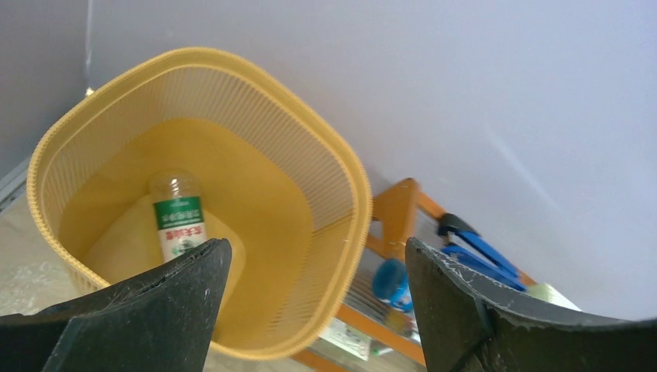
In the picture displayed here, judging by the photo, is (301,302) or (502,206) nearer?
(301,302)

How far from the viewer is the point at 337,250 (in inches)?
13.63

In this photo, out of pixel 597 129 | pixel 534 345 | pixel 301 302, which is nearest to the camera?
pixel 534 345

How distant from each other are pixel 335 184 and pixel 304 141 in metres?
0.06

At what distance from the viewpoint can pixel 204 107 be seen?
14.88 inches

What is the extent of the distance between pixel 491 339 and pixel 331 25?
34.1 cm

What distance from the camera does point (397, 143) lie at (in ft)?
1.42

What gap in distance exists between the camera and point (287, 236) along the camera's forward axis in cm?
46.2

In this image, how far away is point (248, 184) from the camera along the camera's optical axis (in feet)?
1.55

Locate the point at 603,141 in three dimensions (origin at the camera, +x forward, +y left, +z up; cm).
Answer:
(36.1, -29.6, 5.3)

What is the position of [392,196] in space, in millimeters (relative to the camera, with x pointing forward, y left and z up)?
(425, -75, -9)

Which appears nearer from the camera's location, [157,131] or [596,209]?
[157,131]

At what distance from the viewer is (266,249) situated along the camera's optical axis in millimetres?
504

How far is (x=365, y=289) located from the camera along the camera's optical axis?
49.9cm

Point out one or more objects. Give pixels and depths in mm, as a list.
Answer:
- bin floor [256, 224]: 519 mm

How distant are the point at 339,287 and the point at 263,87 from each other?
219 mm

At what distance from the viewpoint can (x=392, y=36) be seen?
0.34 metres

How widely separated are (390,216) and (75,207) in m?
0.33
